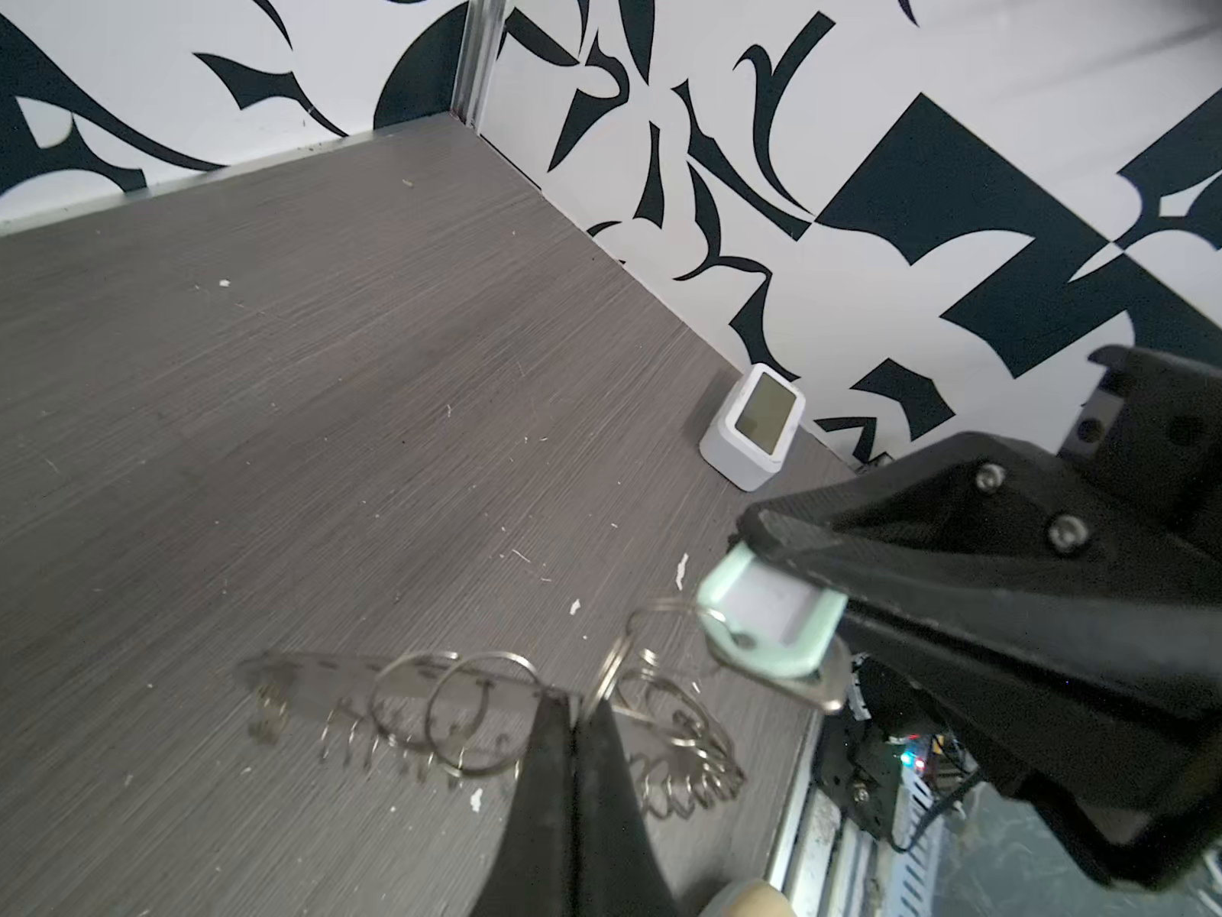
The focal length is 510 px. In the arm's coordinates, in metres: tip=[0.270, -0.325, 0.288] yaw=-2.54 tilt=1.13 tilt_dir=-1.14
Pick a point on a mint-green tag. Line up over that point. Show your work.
Mint-green tag: at (771, 627)
Going straight down, the gripper lands at: (402, 809)
Error right in the picture ≈ 0.037 m
Error up in the picture ≈ 0.017 m
Picture right, in the arm's axes = (cos(yaw), sin(yaw)) = (cos(-2.54), sin(-2.54)) = (-0.824, -0.566)
Picture up, in the arm's axes = (-sin(yaw), cos(yaw)) = (0.566, -0.824)
Move = error right * picture right + error up * picture up = 0.037 * (-0.824, -0.566) + 0.017 * (0.566, -0.824) = (-0.021, -0.035) m
Target = tip + move = (0.270, -0.325) + (-0.021, -0.035) = (0.249, -0.360) m
Distance to move = sqrt((-0.021)^2 + (-0.035)^2) = 0.041 m
Lined up before moving (within 0.02 m)? 0.041 >= 0.02, so no
